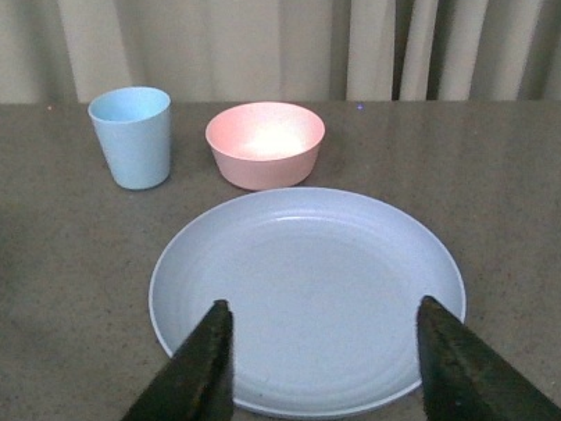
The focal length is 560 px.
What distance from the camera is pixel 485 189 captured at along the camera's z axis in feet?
1.786

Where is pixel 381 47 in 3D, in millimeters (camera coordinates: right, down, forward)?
(121, -195, 655)

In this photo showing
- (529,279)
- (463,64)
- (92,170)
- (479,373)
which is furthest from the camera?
(463,64)

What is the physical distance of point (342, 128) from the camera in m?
0.654

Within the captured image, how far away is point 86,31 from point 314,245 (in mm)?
404

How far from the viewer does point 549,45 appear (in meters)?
0.695

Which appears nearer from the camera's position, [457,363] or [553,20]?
[457,363]

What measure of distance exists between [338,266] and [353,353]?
0.088 m

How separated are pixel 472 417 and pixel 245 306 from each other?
0.334 m

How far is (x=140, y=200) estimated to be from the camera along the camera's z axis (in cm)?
53.6

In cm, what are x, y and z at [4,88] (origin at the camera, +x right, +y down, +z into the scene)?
(-36.1, -16.0, 71.2)

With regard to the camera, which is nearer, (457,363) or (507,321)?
(457,363)

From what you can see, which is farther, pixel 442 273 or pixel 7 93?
pixel 7 93

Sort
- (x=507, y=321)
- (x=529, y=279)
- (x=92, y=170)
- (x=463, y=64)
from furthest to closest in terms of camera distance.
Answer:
(x=463, y=64), (x=92, y=170), (x=529, y=279), (x=507, y=321)

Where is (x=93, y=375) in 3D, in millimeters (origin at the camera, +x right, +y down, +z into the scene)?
(-124, 110, 371)

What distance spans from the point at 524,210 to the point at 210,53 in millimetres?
409

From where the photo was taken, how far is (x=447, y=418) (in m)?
0.089

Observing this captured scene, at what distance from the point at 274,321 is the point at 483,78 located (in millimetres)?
479

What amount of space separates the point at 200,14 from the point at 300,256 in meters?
0.364

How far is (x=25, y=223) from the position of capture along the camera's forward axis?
0.509 metres

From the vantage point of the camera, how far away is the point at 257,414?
1.121 feet

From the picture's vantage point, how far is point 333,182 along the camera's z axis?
0.556 meters

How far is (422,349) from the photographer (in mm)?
98
